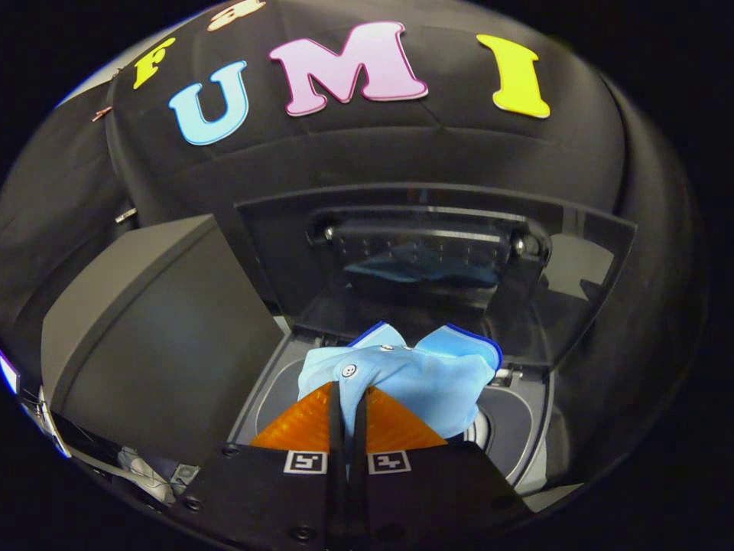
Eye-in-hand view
Less than 50 cm between the lens and the grey top-loading washing machine at pixel [521, 428]?
Yes.
In this picture, how far from the camera is point [425, 319], in cm? Tell me briefly.
I'd say 25.0 cm.
Find out if point [282, 209] is farther than 10 cm from the camera
Yes.
How much distance lies between point [282, 209] and the grey top-loading washing machine at pixel [521, 428], point to point, in cm? Tell me briefly.
approx 37.5 cm
Compute the norm of the vector from point [501, 211] to point [192, 279]. Give it in cm. Tell me briefly.
I'd say 29.5 cm.
what is the distance from camera to point [192, 279] minus the distance to point [501, 211]
Give it in cm. Tell me briefly.
Approximately 7.7 cm.
Check if point [398, 200] is closer to camera than point [407, 176].
Yes.
